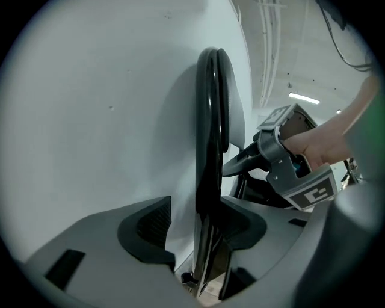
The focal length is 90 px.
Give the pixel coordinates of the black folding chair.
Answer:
(210, 119)

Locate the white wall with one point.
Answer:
(91, 91)

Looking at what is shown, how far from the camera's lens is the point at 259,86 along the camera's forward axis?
2110 mm
